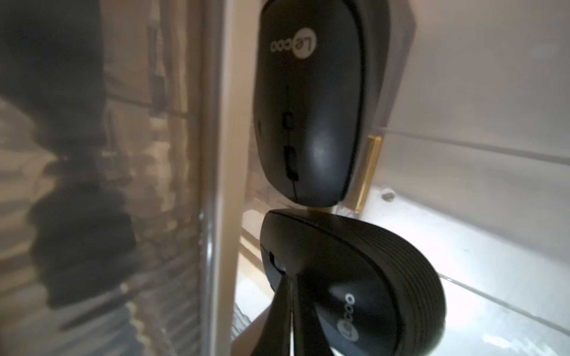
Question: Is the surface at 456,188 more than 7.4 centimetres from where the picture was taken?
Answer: yes

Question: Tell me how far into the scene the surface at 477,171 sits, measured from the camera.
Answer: approximately 13.6 centimetres

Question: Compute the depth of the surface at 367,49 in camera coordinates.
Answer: approximately 7.0 centimetres

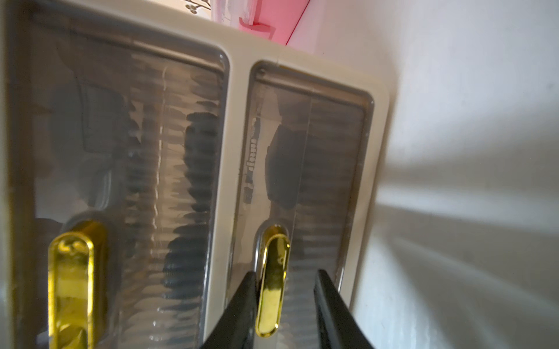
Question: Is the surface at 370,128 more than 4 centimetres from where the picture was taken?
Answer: yes

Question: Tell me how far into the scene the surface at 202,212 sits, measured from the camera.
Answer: approximately 8.1 centimetres

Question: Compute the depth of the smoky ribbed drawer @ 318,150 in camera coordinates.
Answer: approximately 9.2 centimetres

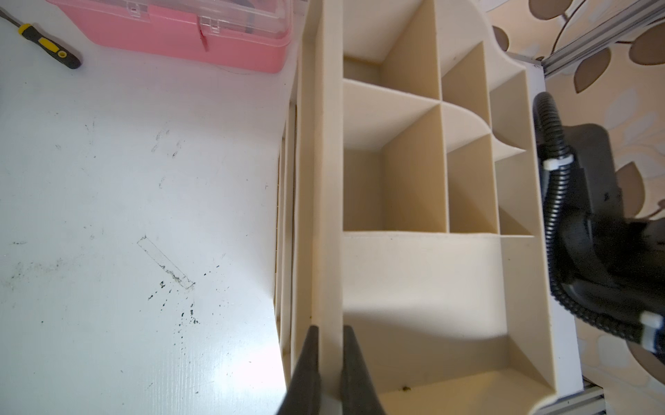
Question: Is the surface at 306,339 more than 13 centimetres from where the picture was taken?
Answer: no

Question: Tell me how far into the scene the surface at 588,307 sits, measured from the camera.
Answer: approximately 16.6 centimetres

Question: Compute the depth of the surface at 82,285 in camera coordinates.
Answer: approximately 27.7 centimetres

